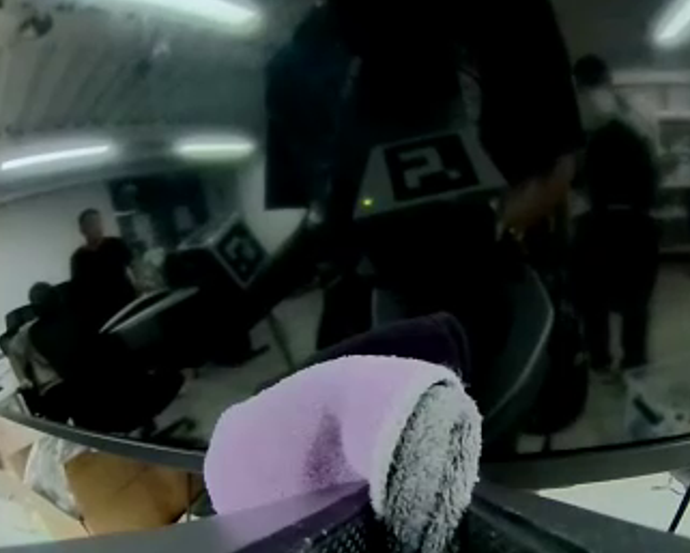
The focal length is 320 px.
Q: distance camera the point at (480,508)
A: 0.074m
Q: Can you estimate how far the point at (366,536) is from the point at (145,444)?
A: 0.169m
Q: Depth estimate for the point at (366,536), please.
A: 0.076m
